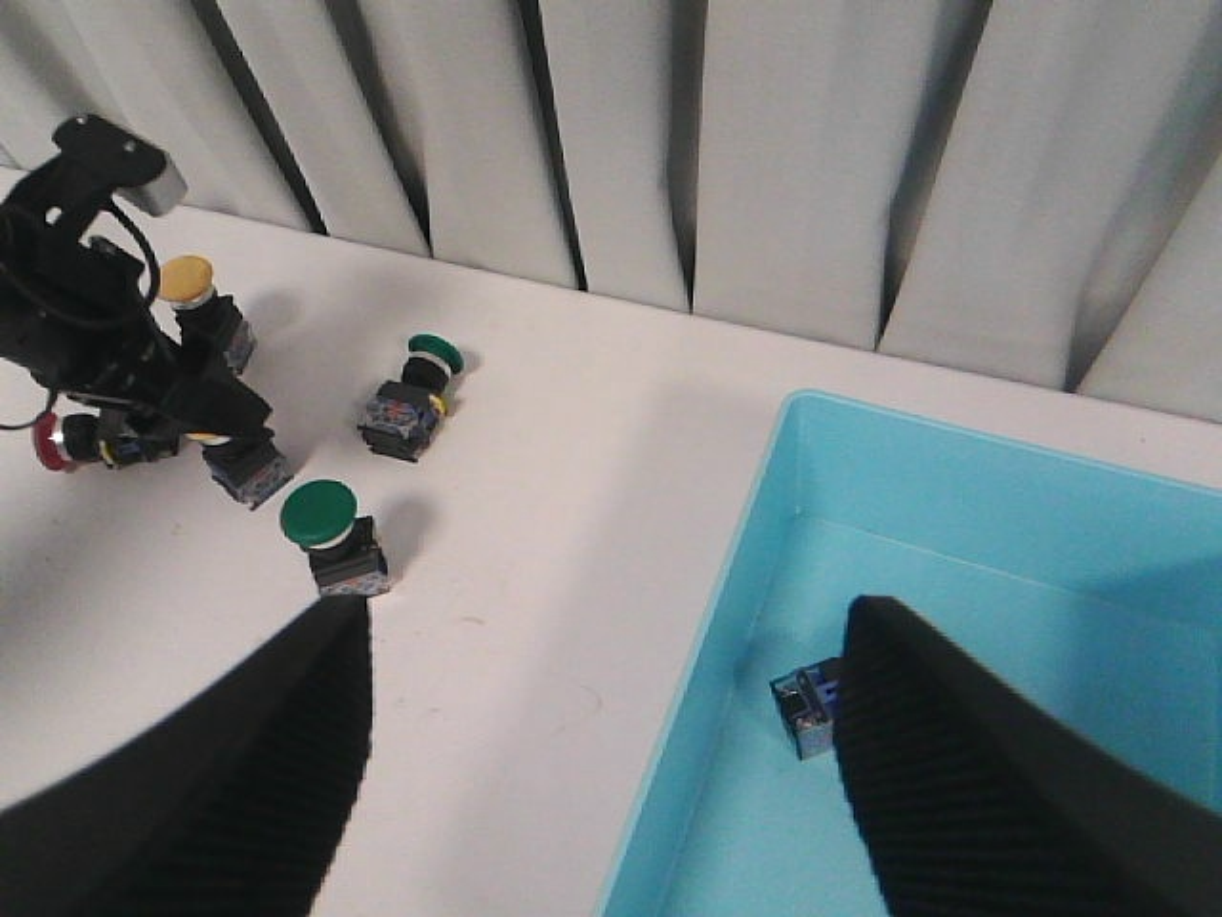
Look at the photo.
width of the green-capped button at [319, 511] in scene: 3.8 cm.
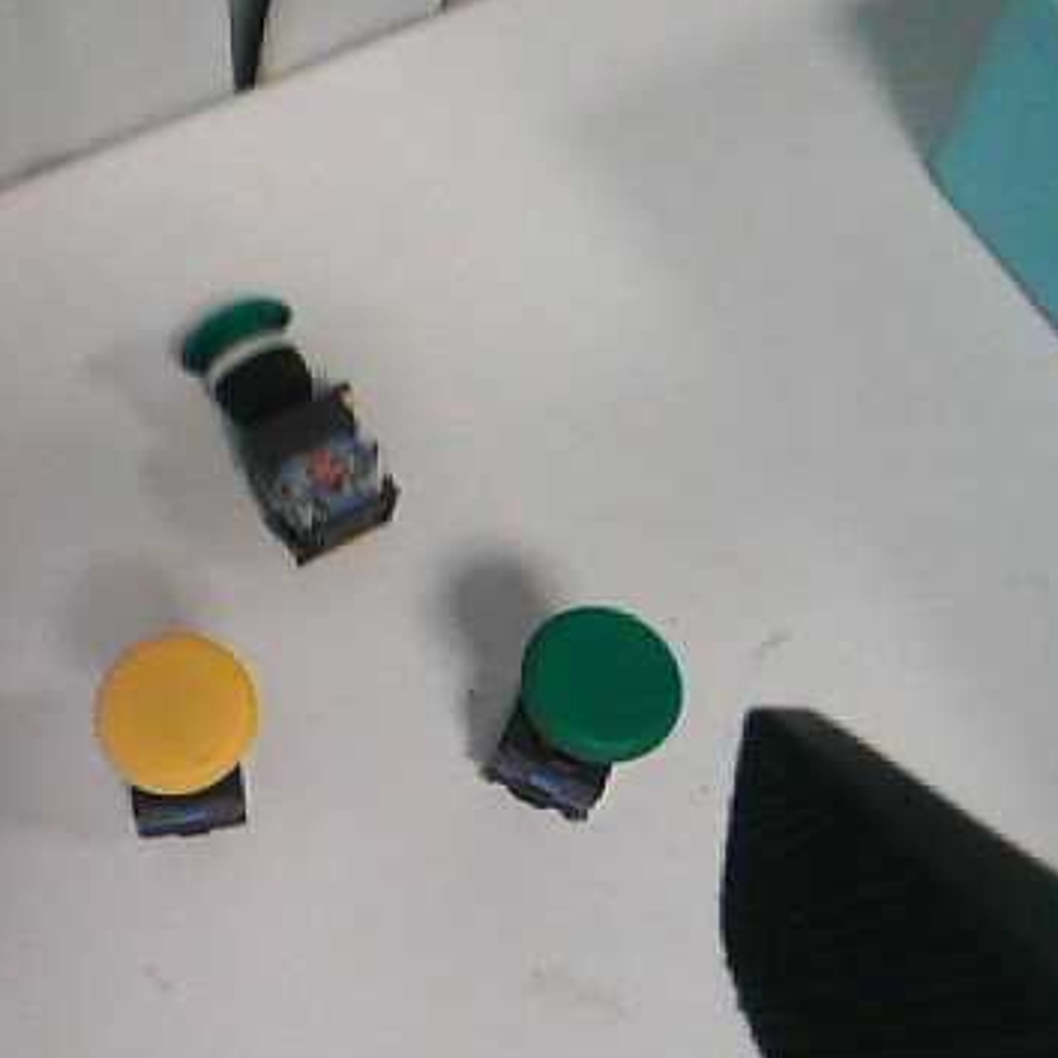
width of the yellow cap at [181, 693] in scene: 3.7 cm.
